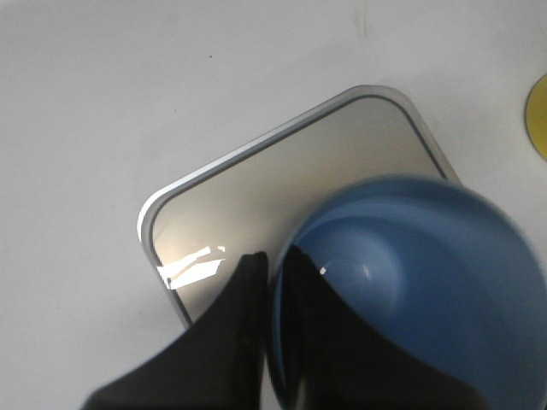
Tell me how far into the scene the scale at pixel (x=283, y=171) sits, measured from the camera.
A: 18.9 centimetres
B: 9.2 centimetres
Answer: A: 18.9 centimetres
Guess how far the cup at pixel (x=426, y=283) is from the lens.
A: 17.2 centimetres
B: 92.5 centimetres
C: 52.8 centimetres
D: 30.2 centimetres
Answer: A: 17.2 centimetres
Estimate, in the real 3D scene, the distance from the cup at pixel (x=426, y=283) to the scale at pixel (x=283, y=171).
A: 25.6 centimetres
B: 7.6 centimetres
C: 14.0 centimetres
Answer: B: 7.6 centimetres
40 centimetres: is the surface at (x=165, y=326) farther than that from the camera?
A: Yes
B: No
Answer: B: No
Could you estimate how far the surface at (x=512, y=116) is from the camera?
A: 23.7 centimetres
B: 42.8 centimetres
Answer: A: 23.7 centimetres
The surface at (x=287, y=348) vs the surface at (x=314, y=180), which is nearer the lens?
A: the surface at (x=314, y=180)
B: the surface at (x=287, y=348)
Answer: B: the surface at (x=287, y=348)
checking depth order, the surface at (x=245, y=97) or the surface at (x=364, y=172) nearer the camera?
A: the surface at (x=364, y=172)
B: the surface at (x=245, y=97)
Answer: A: the surface at (x=364, y=172)
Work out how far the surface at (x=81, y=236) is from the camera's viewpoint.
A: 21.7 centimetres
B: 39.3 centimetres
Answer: A: 21.7 centimetres
